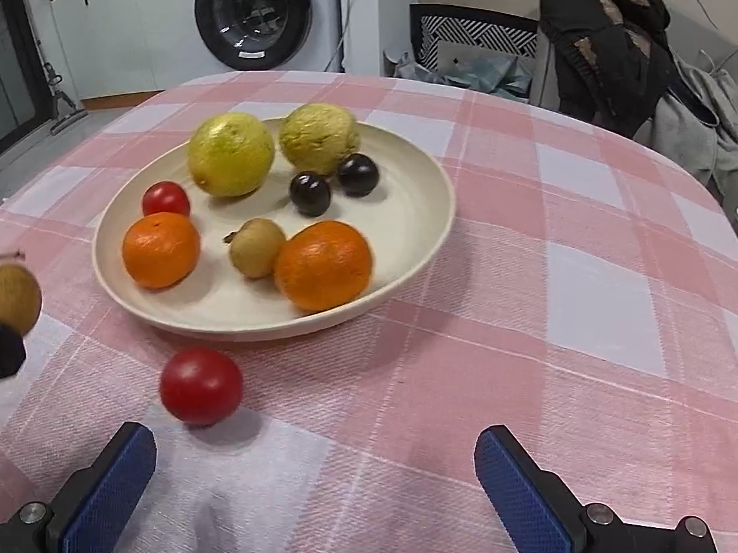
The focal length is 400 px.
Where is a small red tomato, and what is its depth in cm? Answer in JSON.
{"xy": [200, 382], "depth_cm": 13.1}
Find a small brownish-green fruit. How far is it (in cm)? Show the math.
Pixel: (254, 249)
Opposite edges: (234, 266), (281, 230)
Size in pixels = sqrt((281 - 234)^2 + (266 - 230)^2) = 59 px
Actual size: about 2.7 cm
Depth = focal length * actual size / size in pixels = 400 * 2.7 / 59 = 18.3 cm
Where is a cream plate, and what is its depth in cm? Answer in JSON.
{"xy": [405, 219], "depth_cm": 20.9}
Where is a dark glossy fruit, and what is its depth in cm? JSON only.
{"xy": [358, 173], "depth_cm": 21.6}
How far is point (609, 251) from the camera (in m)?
0.192
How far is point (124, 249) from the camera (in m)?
0.176
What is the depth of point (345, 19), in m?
1.003
